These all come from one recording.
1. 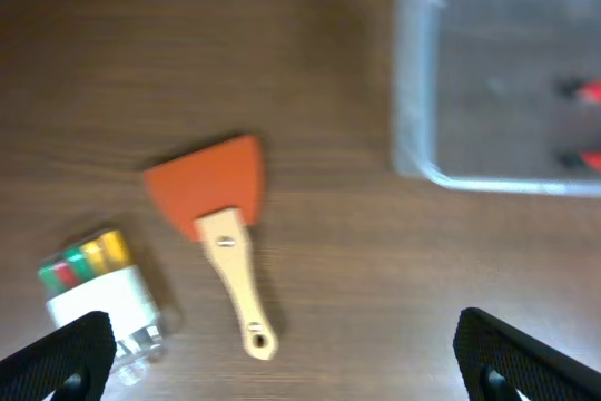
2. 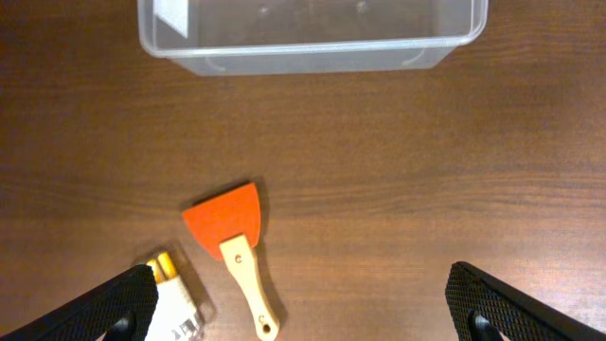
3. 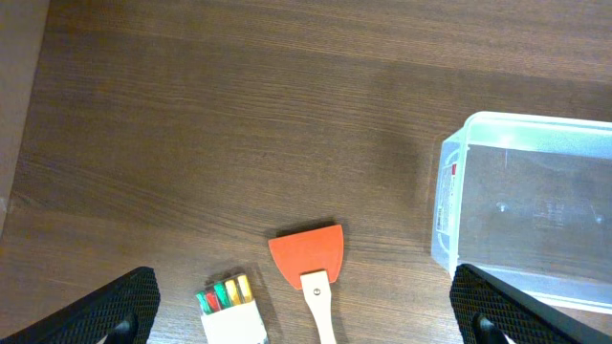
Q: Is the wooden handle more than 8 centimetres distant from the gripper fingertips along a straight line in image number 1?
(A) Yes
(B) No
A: A
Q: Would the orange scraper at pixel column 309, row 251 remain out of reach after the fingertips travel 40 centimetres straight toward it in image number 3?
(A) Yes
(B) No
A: B
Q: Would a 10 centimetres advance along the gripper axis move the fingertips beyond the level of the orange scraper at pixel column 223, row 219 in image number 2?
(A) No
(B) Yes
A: A
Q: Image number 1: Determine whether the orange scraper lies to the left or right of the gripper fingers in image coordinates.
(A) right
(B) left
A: B
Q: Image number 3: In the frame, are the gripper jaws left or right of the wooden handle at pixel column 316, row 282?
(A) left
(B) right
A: A
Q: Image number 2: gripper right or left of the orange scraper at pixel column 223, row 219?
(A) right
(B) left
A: A
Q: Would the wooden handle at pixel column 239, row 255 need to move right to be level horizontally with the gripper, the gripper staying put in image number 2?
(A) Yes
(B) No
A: A
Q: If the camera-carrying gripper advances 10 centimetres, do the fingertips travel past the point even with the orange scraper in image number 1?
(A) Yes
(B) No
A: B
